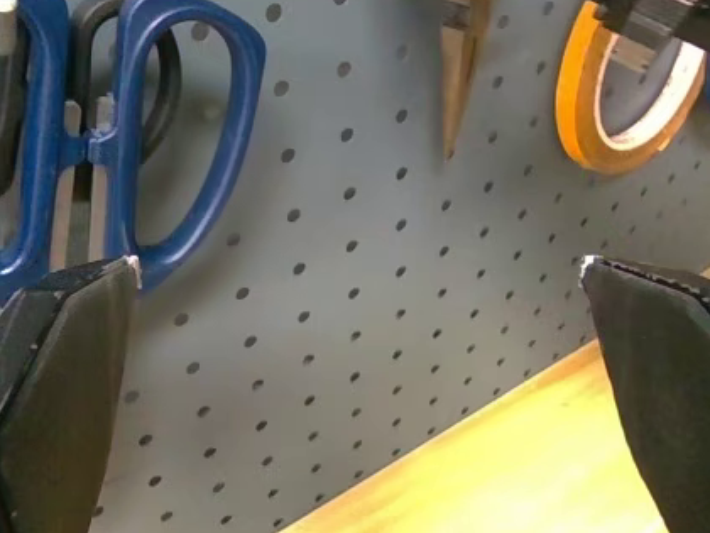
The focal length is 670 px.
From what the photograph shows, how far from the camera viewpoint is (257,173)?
0.726 ft

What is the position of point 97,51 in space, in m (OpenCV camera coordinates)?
(-0.063, -0.053, 0.156)

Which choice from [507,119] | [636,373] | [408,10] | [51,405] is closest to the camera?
[51,405]

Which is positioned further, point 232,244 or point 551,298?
point 551,298

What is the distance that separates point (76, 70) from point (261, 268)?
0.115 metres

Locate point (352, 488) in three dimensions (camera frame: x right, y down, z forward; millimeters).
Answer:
(-2, 116, 359)

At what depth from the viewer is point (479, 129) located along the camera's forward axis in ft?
0.888

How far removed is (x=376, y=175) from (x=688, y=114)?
0.649ft

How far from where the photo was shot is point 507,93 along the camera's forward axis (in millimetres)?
269

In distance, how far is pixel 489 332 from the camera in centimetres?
35.7

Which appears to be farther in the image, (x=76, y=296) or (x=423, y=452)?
(x=423, y=452)

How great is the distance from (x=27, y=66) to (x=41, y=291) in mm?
81

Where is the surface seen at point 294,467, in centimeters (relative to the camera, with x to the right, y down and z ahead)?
(-2.9, 9.6, 32.5)

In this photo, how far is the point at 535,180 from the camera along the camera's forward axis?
0.309 meters

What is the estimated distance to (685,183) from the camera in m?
0.389

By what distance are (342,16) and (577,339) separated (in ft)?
0.911

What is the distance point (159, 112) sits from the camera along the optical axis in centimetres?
16.3

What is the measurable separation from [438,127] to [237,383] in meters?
0.129

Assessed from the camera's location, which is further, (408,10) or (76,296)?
(408,10)

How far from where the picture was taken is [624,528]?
33.6 cm

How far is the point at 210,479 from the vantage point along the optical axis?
0.294 metres

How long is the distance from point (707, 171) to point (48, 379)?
1.342ft

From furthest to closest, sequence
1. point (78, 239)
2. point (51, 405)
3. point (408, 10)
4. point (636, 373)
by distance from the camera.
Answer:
1. point (408, 10)
2. point (78, 239)
3. point (636, 373)
4. point (51, 405)
